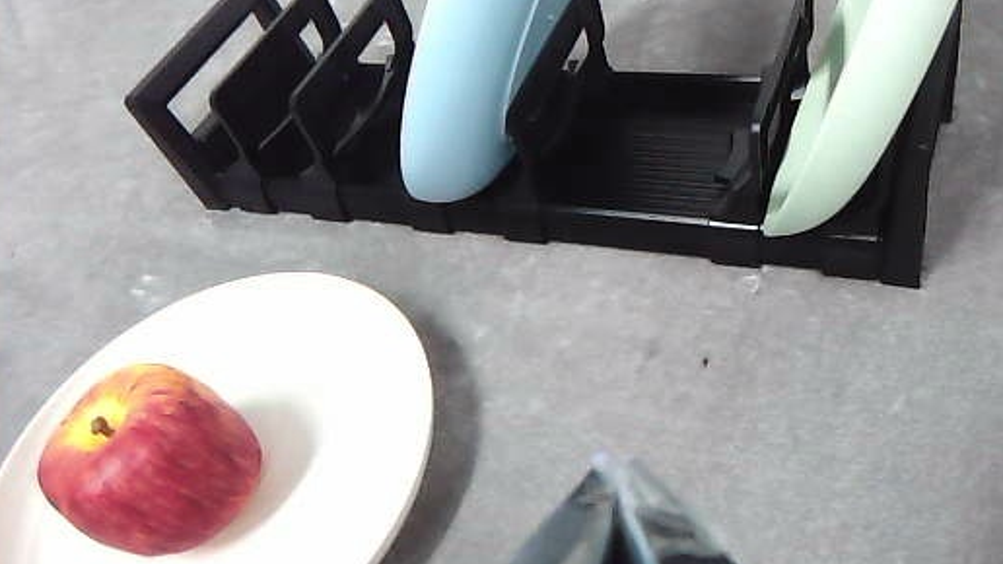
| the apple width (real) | 7.4 cm |
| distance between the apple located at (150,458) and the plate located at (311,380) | 9.5 cm |
